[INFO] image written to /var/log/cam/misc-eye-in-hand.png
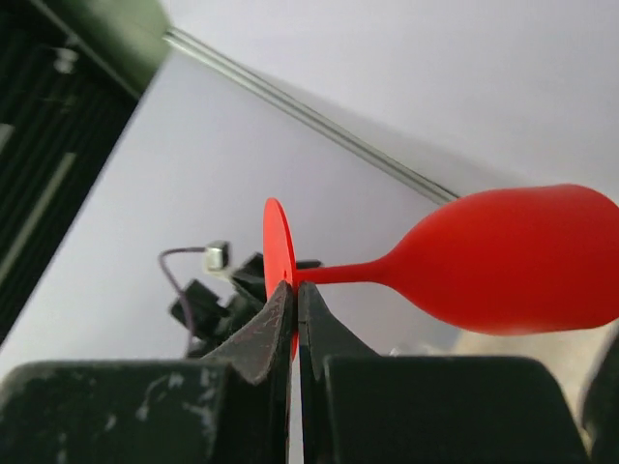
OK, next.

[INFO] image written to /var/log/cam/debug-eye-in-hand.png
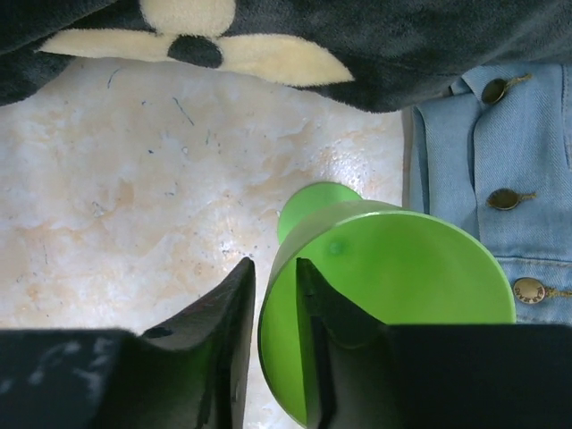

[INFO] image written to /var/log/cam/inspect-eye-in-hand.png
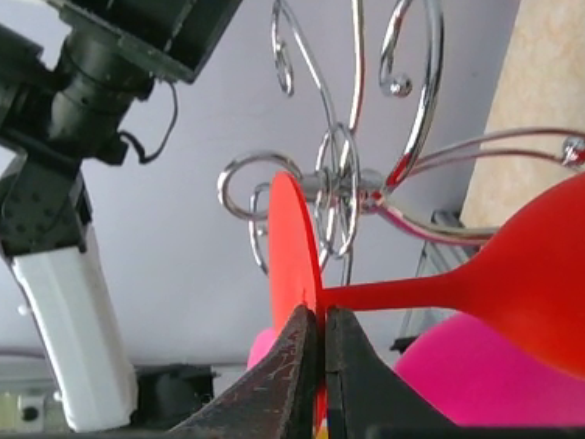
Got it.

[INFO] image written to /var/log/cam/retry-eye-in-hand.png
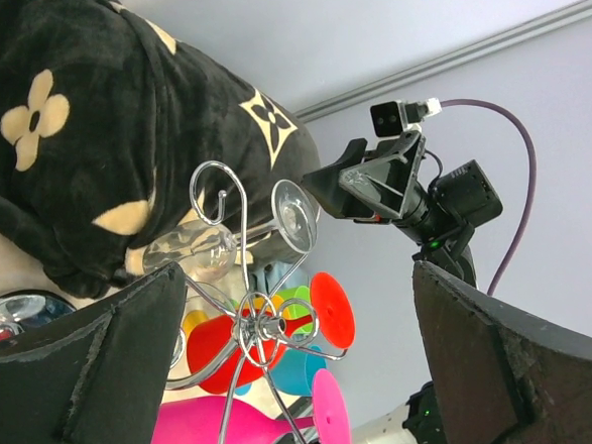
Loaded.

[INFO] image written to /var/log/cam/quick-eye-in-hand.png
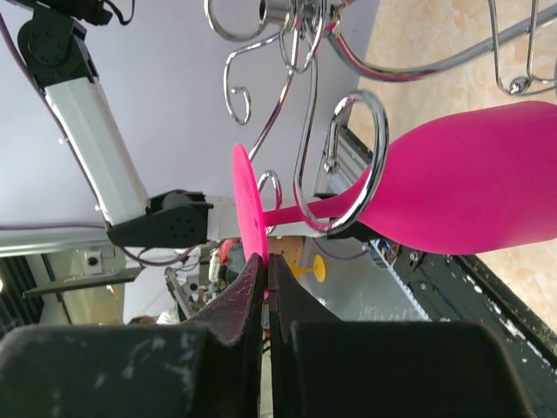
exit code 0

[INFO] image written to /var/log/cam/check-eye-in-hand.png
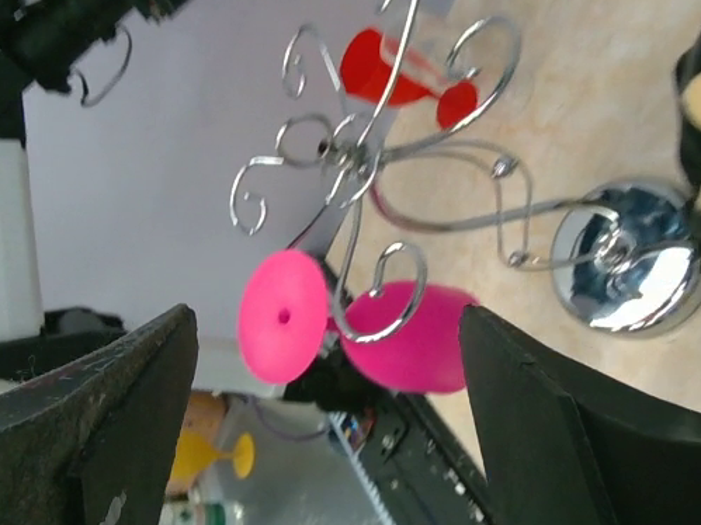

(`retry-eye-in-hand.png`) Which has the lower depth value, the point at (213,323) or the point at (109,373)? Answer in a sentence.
Of the point at (109,373) and the point at (213,323), the one nearer the lens is the point at (109,373).

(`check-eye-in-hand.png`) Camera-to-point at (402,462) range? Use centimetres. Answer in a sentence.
Along the camera's viewing axis, the point at (402,462) is 68.8 cm out.

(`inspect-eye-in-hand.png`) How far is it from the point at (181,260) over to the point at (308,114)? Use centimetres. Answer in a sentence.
The point at (308,114) lies at a distance from the point at (181,260) of about 27.5 cm.

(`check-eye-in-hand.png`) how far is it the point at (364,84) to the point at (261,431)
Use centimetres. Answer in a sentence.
The vector from the point at (364,84) to the point at (261,431) has a length of 62.9 cm.

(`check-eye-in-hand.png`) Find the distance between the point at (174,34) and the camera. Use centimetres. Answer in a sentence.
Seen from the camera, the point at (174,34) lies at a depth of 70.7 cm.

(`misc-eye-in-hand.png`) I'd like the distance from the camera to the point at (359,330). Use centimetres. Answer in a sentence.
The point at (359,330) lies at roughly 94.9 cm from the camera.

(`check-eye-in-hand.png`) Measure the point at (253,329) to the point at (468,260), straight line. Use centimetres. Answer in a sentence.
The actual distance between the point at (253,329) and the point at (468,260) is close to 40.1 cm.

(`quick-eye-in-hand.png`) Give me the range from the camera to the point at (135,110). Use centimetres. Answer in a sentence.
From the lens, the point at (135,110) is about 67.4 cm away.

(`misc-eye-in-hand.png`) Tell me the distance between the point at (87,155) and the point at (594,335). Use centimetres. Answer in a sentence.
From the point at (87,155) to the point at (594,335) it is 289.5 cm.

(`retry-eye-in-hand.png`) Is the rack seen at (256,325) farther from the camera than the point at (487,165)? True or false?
False.

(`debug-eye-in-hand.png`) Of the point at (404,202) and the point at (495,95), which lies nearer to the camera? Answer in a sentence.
In the comparison between the point at (404,202) and the point at (495,95), the closer to the camera is the point at (495,95).

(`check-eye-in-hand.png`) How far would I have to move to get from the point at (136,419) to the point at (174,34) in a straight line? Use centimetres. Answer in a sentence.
A string stretched from the point at (136,419) to the point at (174,34) would measure 71.5 cm.

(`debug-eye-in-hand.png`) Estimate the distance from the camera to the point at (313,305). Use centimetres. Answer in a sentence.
The picture puts the point at (313,305) at a depth of 9.7 cm.

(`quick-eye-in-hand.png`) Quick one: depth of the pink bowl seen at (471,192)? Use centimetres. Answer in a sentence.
The distance from the camera to the pink bowl seen at (471,192) is 14.2 cm.

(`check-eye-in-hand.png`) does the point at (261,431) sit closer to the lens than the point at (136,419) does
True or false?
False.

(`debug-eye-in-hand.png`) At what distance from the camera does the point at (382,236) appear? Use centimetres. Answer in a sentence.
The distance from the camera to the point at (382,236) comes out to 18.4 cm.

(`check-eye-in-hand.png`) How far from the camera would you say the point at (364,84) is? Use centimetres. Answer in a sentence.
The camera is separated from the point at (364,84) by 62.6 cm.

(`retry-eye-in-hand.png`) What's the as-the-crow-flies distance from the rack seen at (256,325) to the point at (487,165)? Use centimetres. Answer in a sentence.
The vector from the rack seen at (256,325) to the point at (487,165) has a length of 76.1 cm.

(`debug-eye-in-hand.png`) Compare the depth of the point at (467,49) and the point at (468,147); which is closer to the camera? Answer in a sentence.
Between the point at (467,49) and the point at (468,147), the one more in the foreground is the point at (467,49).

